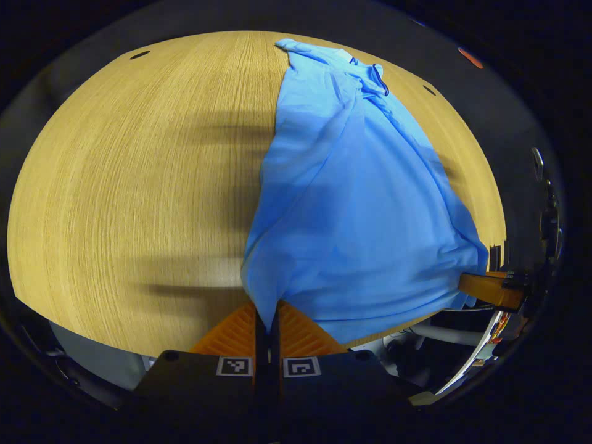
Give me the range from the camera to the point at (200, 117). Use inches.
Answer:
6.2 in
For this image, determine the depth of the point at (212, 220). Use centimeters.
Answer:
14.3 cm
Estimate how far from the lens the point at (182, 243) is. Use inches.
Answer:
5.2 in
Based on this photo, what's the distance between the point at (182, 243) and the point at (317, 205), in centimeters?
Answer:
11.3 cm
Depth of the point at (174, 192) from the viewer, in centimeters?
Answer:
13.9 cm
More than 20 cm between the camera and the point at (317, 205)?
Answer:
no
